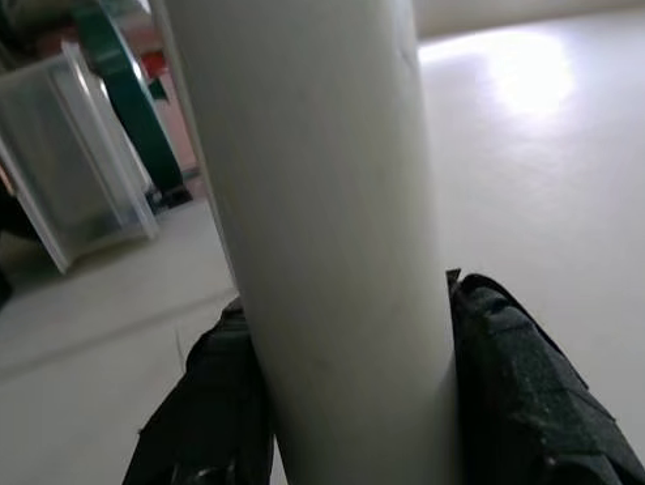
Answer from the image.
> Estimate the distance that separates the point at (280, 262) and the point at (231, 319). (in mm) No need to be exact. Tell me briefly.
About 23 millimeters apart.
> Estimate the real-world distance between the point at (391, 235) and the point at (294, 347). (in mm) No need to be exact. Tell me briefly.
Looks like 18 millimeters.
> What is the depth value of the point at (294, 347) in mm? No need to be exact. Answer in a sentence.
Its depth is about 66 millimeters.
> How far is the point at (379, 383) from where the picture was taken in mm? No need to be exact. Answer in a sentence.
It's roughly 67 millimeters from the lens.
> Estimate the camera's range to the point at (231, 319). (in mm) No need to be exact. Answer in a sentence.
It's roughly 80 millimeters from the lens.
